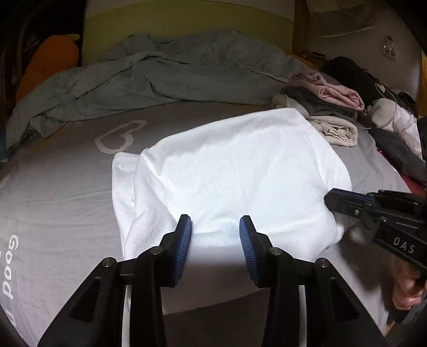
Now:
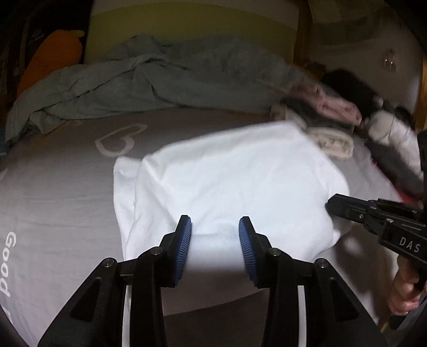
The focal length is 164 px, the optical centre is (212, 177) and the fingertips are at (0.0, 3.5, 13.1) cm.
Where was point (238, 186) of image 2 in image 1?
[239, 181]
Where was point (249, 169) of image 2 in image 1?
[250, 161]
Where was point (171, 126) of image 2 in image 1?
[171, 120]
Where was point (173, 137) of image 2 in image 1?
[172, 129]
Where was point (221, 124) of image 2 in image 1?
[221, 115]
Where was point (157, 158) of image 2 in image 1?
[155, 151]
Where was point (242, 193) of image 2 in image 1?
[243, 189]
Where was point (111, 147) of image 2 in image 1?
[111, 144]
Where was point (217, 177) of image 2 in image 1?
[217, 170]
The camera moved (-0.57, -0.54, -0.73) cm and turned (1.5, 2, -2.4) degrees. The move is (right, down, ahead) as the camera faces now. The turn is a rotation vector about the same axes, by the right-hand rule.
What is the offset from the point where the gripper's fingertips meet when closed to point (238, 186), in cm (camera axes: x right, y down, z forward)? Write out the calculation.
In image 1: (239, 181)
Lens distortion: small
Without the rotation = (239, 181) rotated by (-1.5, -2, 2.4) degrees = (233, 186)
Parallax in x = 233 - 238 = -5 px, too small to triangulate
Estimated depth: about 14.6 cm
Right of the camera = (x - centre x) * depth / focal length = (238 - 212) * 14.6 / 164 = 2.3 cm
Down from the camera = (y - centre y) * depth / focal length = (186 - 177) * 14.6 / 164 = 0.8 cm
From the fingertips = (right, down, depth) - fingertips = (2.3, 0.8, 14.6) - (0.0, 3.5, 13.1) = (2.3, -2.7, 1.5) cm
If I closed now, would that point be between the fingertips? no
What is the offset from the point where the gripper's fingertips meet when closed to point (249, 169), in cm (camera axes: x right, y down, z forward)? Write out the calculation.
In image 1: (250, 161)
Lens distortion: small
Without the rotation = (250, 161) rotated by (-1.5, -2, 2.4) degrees = (244, 167)
Parallax in x = 244 - 249 = -5 px, too small to triangulate
Estimated depth: about 15.8 cm
Right of the camera = (x - centre x) * depth / focal length = (249 - 212) * 15.8 / 164 = 3.6 cm
Down from the camera = (y - centre y) * depth / focal length = (169 - 177) * 15.8 / 164 = -0.8 cm
From the fingertips = (right, down, depth) - fingertips = (3.6, -0.8, 15.8) - (0.0, 3.5, 13.1) = (3.6, -4.3, 2.7) cm
If I closed now, would that point be between the fingertips? no
